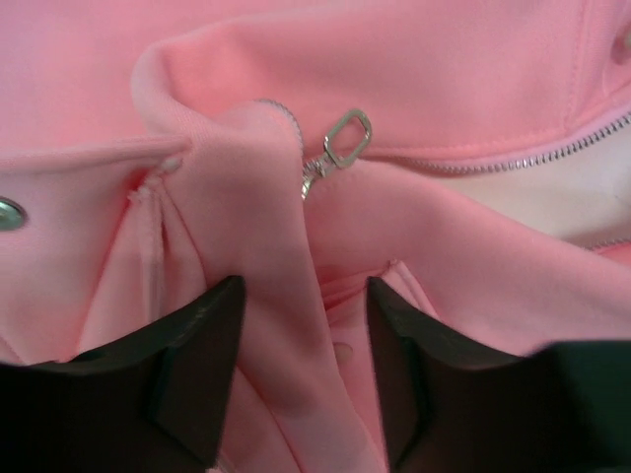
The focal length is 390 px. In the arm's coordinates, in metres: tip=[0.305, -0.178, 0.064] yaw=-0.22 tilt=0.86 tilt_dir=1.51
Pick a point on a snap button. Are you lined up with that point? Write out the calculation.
Snap button: at (12, 214)
Going straight down, the gripper lands at: (302, 284)
Gap right in the image: about -0.091 m
Gap up in the image: about 0.028 m
Image right, in the arm's axes = (cos(yaw), sin(yaw)) = (cos(-0.22), sin(-0.22)) = (0.976, -0.218)
Image up, in the arm's axes = (-sin(yaw), cos(yaw)) = (0.218, 0.976)
Move = gap right * image right + gap up * image up = -0.091 * (0.976, -0.218) + 0.028 * (0.218, 0.976) = (-0.083, 0.047) m
Goal = tip + move = (0.305, -0.178) + (-0.083, 0.047) = (0.222, -0.131) m
Length of the move = sqrt((-0.083)^2 + 0.047^2) = 0.095 m
Lined up (within 0.02 m)? 0.095 >= 0.02, so no
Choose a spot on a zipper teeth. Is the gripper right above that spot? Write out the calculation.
Zipper teeth: at (544, 157)
Going straight down, the gripper lands at: (302, 284)
Gap right in the image: about 0.095 m
Gap up in the image: about 0.050 m
Image right, in the arm's axes = (cos(yaw), sin(yaw)) = (cos(-0.22), sin(-0.22)) = (0.976, -0.218)
Image up, in the arm's axes = (-sin(yaw), cos(yaw)) = (0.218, 0.976)
Move = gap right * image right + gap up * image up = 0.095 * (0.976, -0.218) + 0.050 * (0.218, 0.976) = (0.104, 0.028) m
Goal = tip + move = (0.305, -0.178) + (0.104, 0.028) = (0.409, -0.150) m
Length of the move = sqrt(0.104^2 + 0.028^2) = 0.108 m
Lined up (within 0.02 m)? 0.108 >= 0.02, so no
